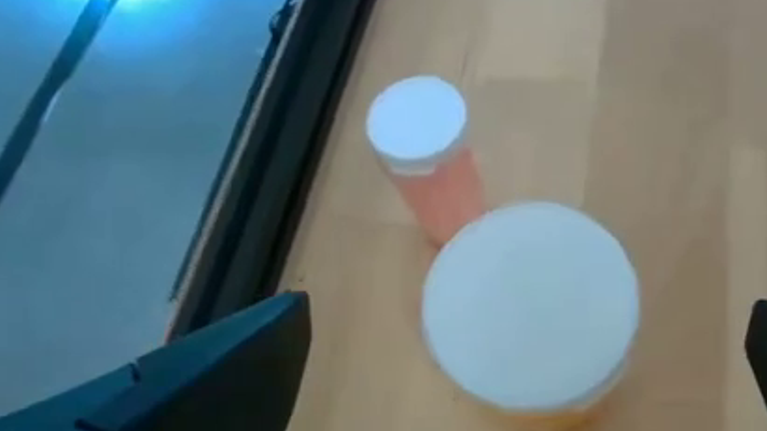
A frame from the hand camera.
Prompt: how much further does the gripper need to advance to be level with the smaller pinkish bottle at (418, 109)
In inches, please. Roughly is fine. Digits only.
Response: 2

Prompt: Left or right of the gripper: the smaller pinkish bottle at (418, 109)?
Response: left

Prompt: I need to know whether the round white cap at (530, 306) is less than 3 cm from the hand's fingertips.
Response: Yes.

